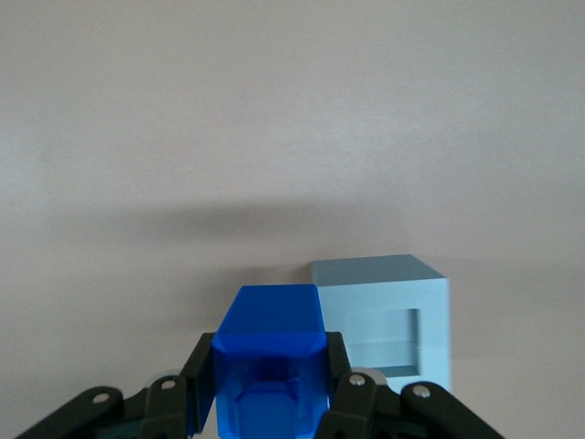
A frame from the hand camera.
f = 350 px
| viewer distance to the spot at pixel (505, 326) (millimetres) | 327 |
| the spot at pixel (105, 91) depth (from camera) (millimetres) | 304 |
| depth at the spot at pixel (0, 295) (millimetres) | 324 |
